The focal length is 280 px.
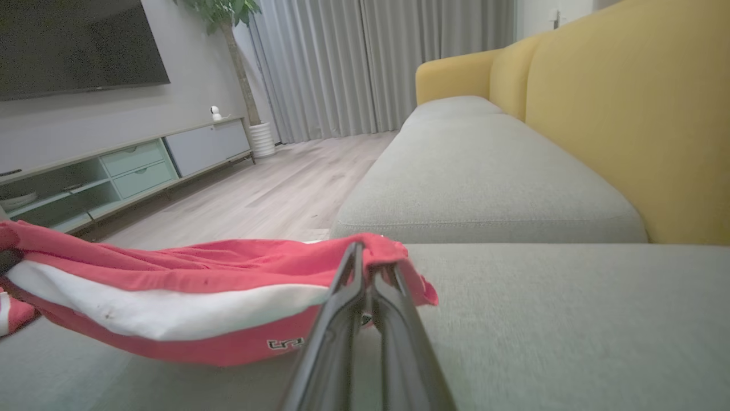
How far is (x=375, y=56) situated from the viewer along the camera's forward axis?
3297 millimetres

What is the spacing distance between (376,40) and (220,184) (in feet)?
7.84

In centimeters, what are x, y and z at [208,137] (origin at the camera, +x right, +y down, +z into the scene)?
(-137.5, -79.8, 243.2)

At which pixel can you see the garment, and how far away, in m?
(171, 297), 0.148 m

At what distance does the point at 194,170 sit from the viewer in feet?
7.55

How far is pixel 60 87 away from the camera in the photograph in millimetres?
1634

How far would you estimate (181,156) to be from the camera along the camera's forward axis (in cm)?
218.5

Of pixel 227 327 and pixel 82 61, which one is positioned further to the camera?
pixel 82 61

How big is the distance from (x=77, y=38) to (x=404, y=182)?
2.53 m

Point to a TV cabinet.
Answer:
[113,166]

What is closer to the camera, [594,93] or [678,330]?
[678,330]

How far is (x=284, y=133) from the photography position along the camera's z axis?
4.04 metres

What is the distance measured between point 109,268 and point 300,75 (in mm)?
4034

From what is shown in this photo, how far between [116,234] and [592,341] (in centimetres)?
235.2

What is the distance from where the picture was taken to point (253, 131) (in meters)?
3.10

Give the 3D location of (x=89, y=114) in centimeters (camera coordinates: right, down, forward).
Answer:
(-193.4, -79.8, 187.2)

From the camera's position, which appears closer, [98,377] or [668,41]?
[98,377]

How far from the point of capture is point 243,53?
3.39 m

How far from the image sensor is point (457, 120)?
1216 mm
